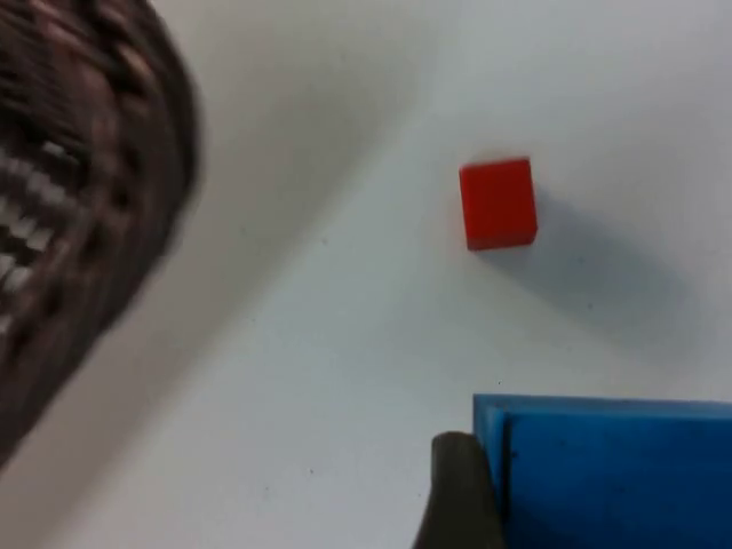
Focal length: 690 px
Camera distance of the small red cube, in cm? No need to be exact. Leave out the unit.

28

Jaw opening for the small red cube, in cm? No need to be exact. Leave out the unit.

3

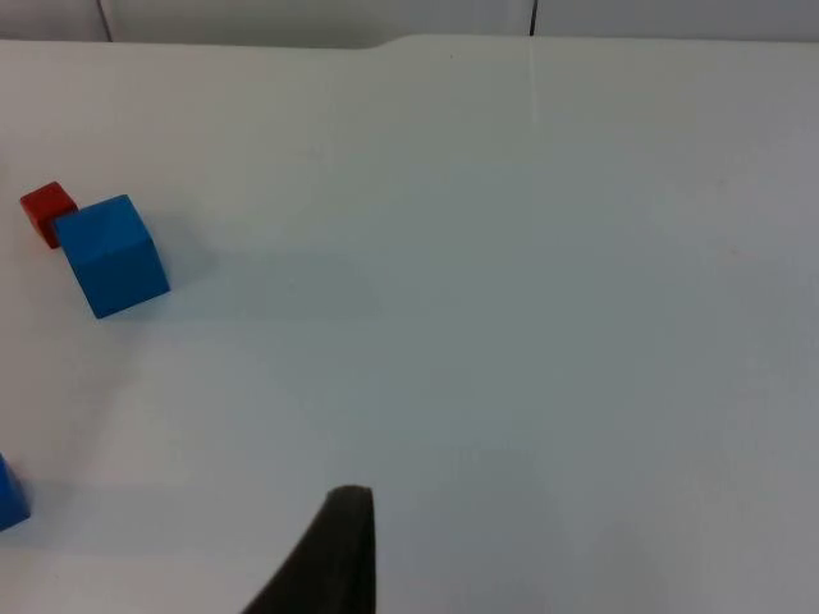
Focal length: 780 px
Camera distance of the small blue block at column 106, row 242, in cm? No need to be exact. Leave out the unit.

48

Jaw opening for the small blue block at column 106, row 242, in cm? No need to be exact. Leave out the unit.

5

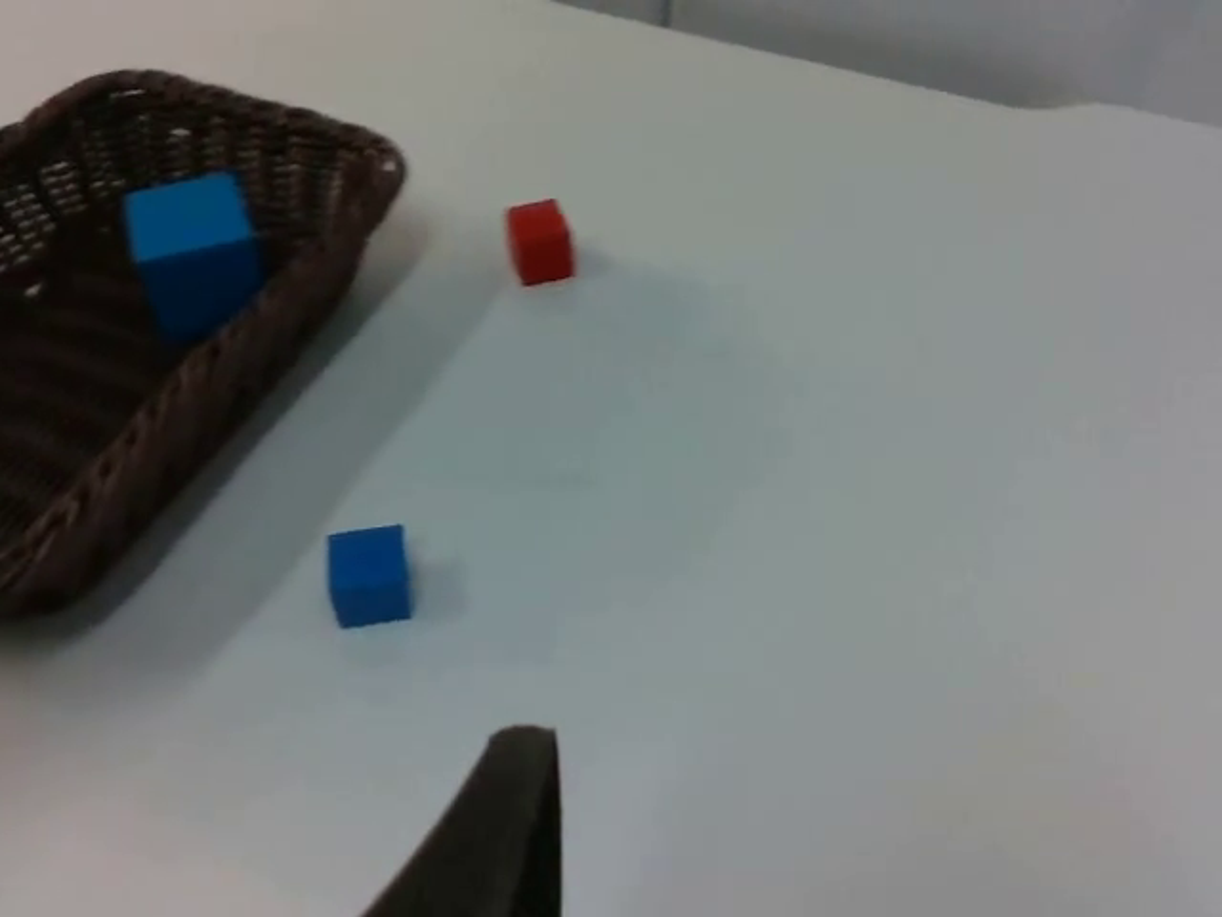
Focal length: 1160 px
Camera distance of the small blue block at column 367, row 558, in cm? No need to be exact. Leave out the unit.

44

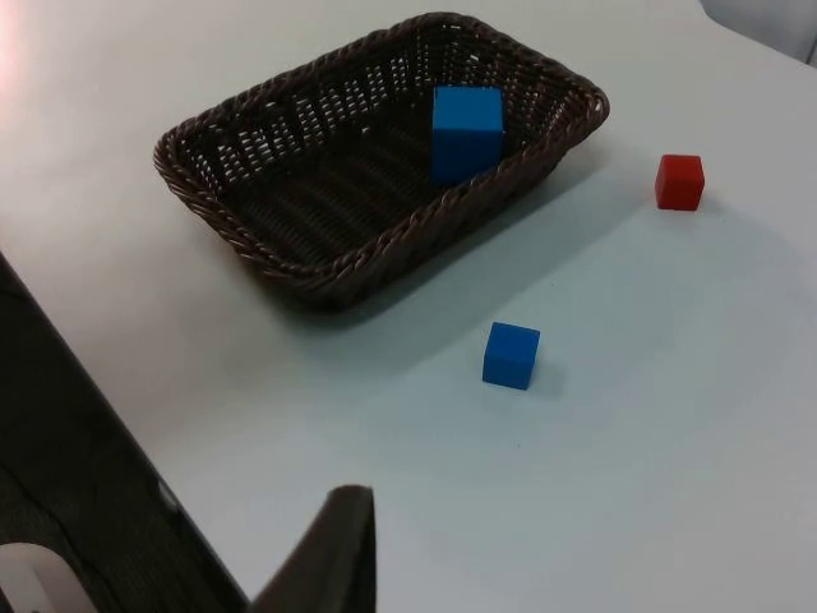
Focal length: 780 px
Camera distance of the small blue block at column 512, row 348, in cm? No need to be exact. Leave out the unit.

46

